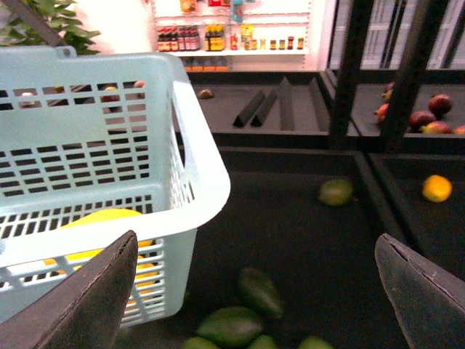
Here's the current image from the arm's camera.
(1) Robot, is the basket near <83, 152> under 30 inches from your finger tips?
Solution: yes
